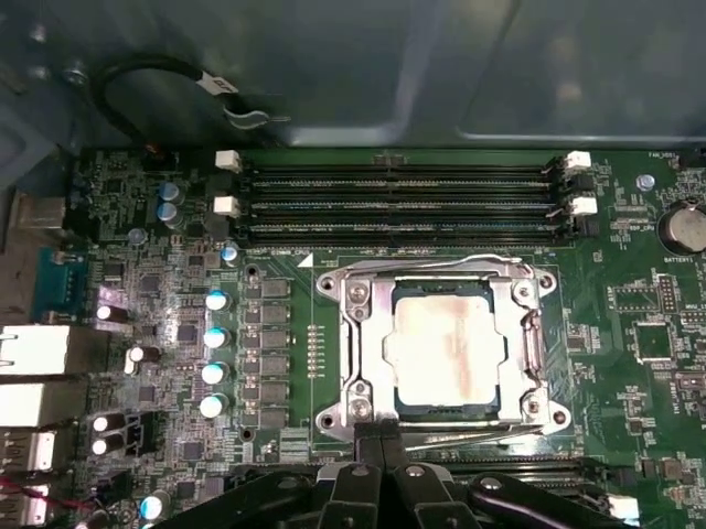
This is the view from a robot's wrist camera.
[request] What is the distance between the camera and the cpu cover at pixel (364, 331)?
(A) 100 mm (B) 177 mm
[reply] (B) 177 mm
[request] What is the distance between the surface at (576, 297) and the cpu cover at pixel (364, 331), measured point to point?
(A) 165 mm (B) 94 mm
[reply] (B) 94 mm
[request] Could you tell me how far apart the surface at (189, 414) and the surface at (236, 271) really are?
(A) 28 mm (B) 61 mm
[reply] (B) 61 mm
[request] Which is closest to the camera between the surface at (236, 271) and the surface at (21, 135)?
(A) the surface at (236, 271) (B) the surface at (21, 135)
[reply] (B) the surface at (21, 135)
[request] How far apart are the surface at (21, 135) and the surface at (266, 133) in real space, point to point?
(A) 336 mm (B) 89 mm (C) 651 mm (D) 173 mm
[reply] (B) 89 mm
